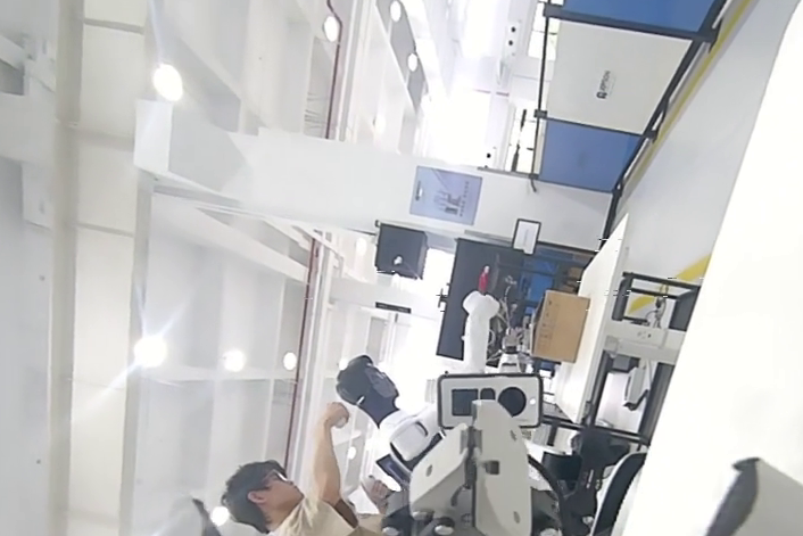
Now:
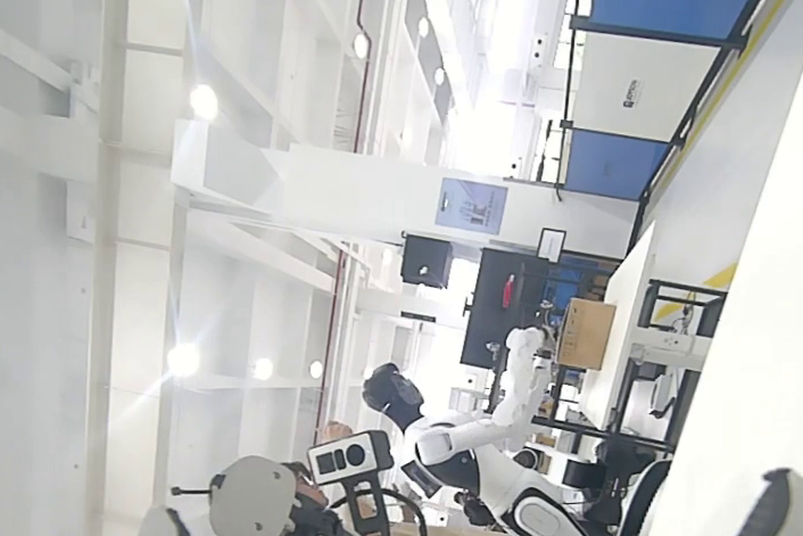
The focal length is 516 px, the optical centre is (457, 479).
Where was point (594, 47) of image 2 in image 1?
[567, 36]
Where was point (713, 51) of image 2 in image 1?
[685, 44]
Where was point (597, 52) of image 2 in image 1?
[571, 42]
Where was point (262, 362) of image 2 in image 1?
[233, 353]
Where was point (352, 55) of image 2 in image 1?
[322, 37]
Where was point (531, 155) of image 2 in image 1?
[506, 145]
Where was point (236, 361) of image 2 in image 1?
[206, 352]
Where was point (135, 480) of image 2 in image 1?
[102, 475]
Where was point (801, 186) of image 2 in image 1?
[776, 180]
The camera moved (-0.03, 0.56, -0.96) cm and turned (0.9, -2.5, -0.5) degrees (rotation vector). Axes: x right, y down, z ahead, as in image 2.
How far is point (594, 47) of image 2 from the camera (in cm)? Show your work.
Same point in image 1: (567, 36)
Lens distortion: small
Corrected for the turn = (567, 36) rotated by (-0.9, 2.5, 0.5) degrees = (593, 46)
Shift in x = 593 - 594 = -1 px, too small to triangulate
Estimated depth ≈ 330.5 cm
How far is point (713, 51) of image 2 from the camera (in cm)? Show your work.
Same point in image 1: (685, 44)
Lens distortion: small
Corrected for the turn = (685, 44) rotated by (-0.9, 2.5, 0.5) degrees = (713, 51)
Shift in x = 713 - 713 = 0 px, too small to triangulate
Estimated depth ≈ 311.6 cm
